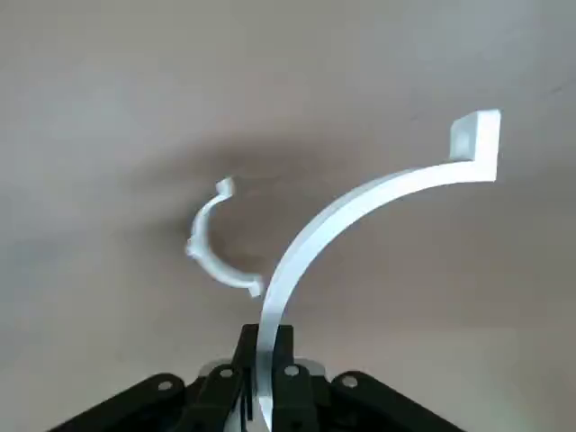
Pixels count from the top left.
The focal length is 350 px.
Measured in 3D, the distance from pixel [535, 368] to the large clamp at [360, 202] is 0.460 meters.
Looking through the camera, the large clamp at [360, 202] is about 0.123 meters away.
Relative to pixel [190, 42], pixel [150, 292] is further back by 0.115 meters.
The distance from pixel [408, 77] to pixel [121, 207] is 0.375 meters.
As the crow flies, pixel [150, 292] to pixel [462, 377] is 0.435 meters.
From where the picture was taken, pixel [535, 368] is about 0.430 meters away.
